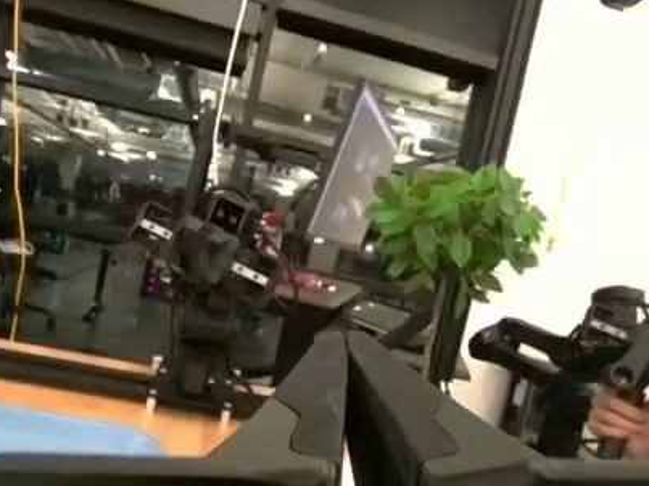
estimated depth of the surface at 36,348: 86 centimeters.
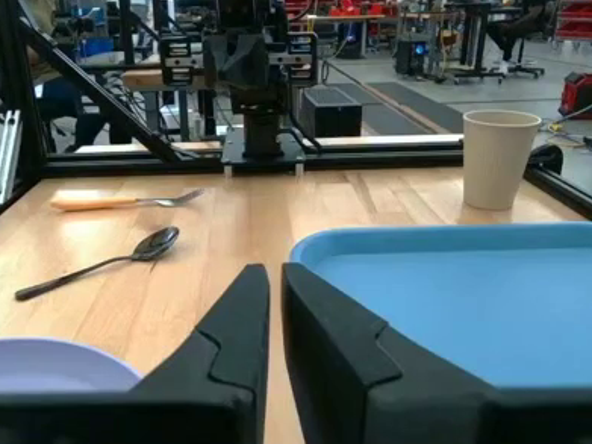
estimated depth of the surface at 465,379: 6 centimeters.
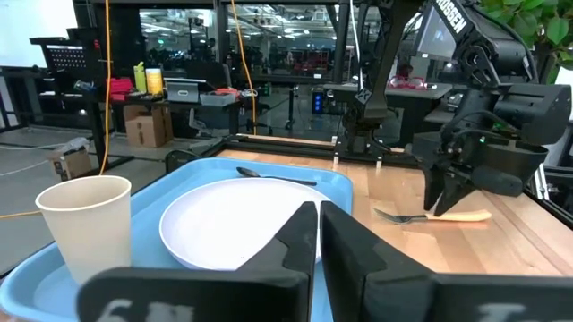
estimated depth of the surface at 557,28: 47 centimeters.
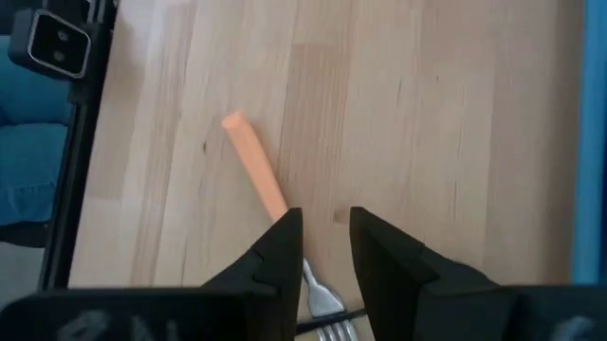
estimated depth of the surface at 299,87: 23 centimeters.
